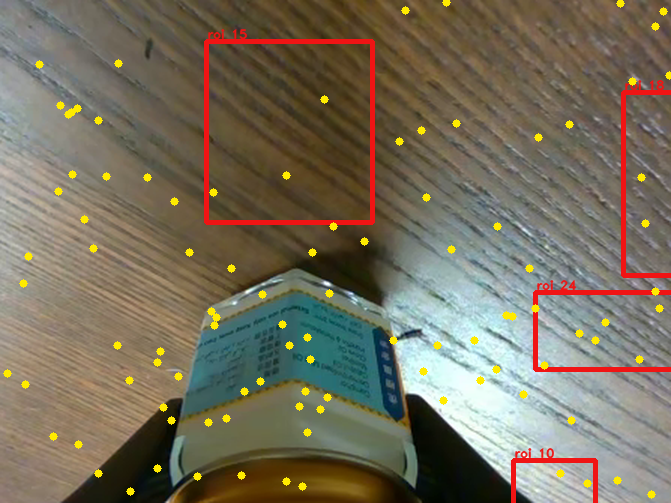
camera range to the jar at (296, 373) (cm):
7.6
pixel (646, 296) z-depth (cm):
10.4
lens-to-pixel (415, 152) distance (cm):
8.8
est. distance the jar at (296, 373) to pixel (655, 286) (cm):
7.6
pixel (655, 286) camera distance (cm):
10.3
